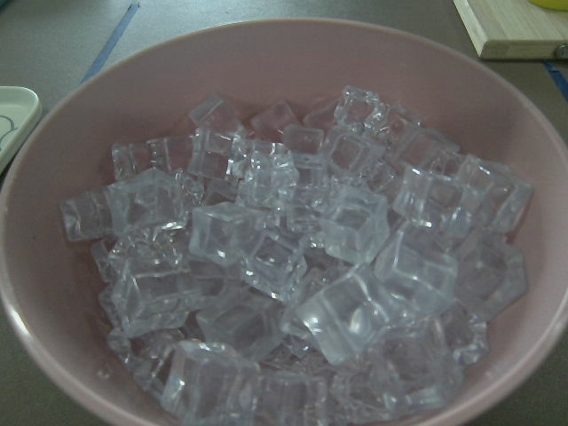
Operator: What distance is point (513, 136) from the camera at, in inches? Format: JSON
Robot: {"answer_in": 6.9}
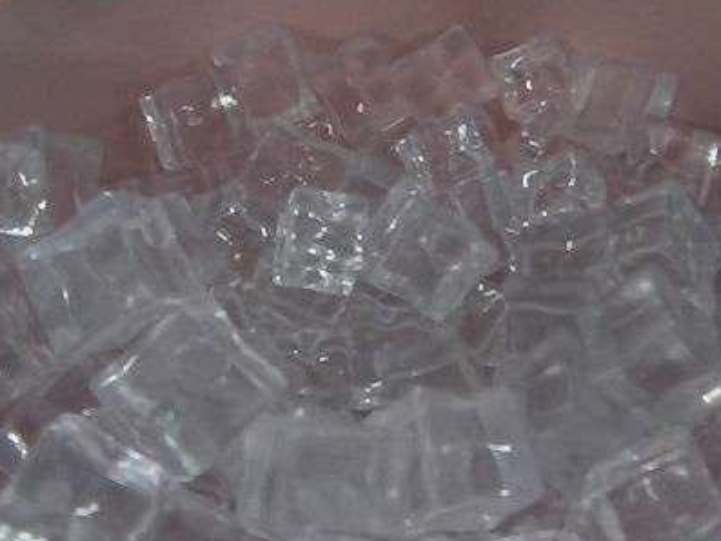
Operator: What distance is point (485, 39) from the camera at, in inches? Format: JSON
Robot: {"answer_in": 9.4}
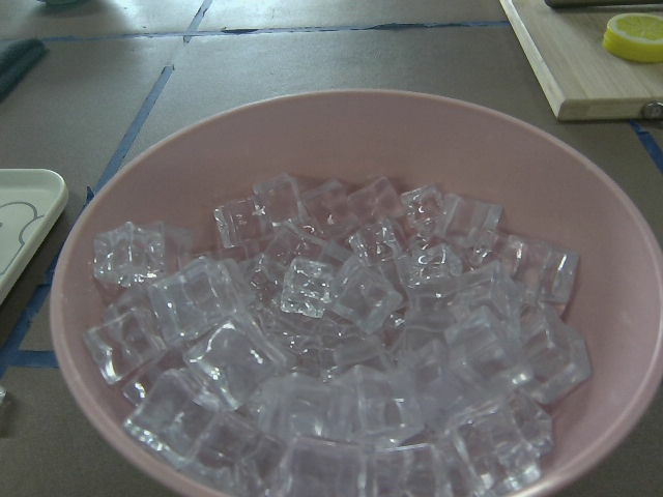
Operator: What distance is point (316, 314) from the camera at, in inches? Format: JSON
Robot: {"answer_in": 7.6}
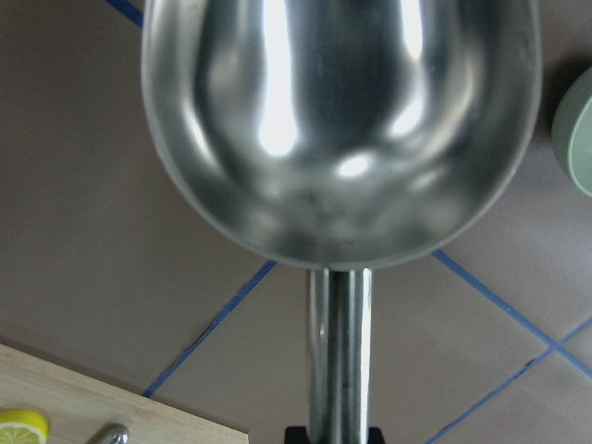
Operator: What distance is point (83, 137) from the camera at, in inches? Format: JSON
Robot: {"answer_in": 13.2}
